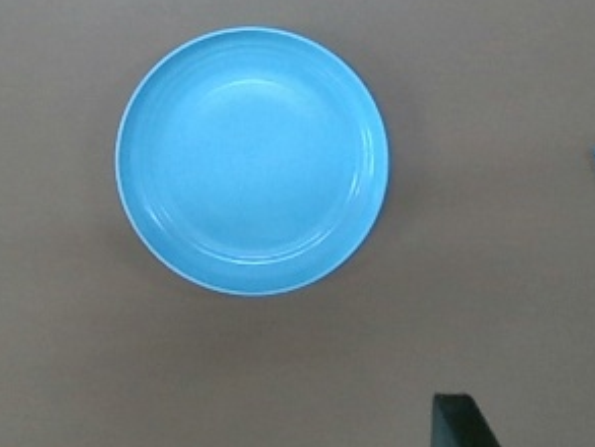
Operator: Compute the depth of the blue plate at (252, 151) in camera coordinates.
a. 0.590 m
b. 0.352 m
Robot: a. 0.590 m
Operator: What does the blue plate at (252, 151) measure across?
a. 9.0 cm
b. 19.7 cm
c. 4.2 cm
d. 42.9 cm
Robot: b. 19.7 cm
